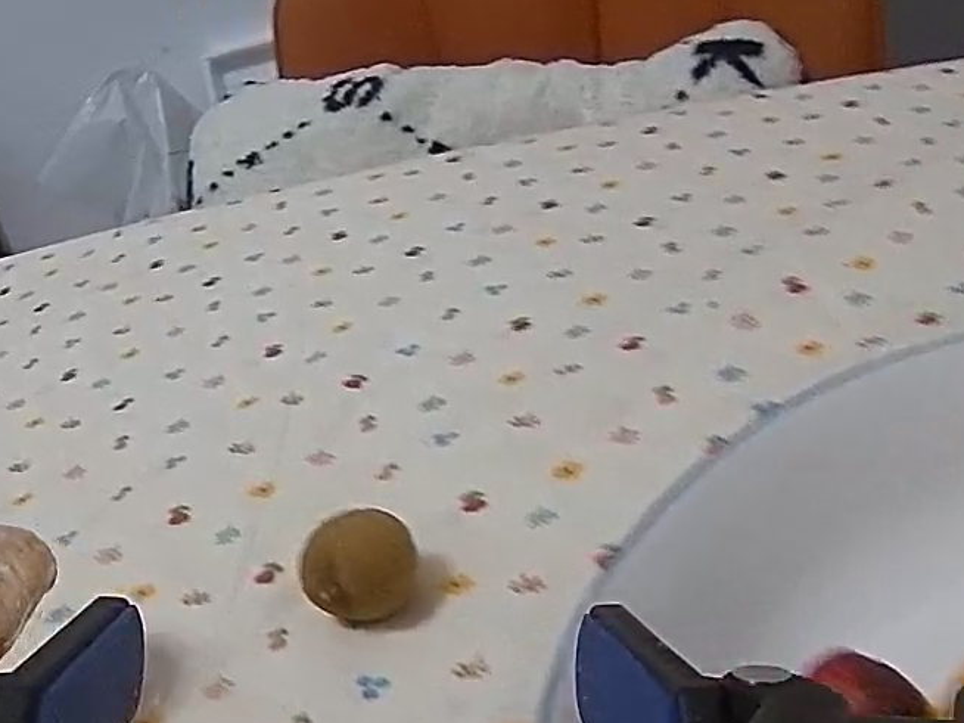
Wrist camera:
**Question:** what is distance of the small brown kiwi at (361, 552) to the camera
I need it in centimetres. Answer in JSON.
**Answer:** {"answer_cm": 25}

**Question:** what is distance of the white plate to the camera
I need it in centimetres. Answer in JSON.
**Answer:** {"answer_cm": 21}

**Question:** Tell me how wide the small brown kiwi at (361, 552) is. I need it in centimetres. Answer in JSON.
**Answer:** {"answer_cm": 3}

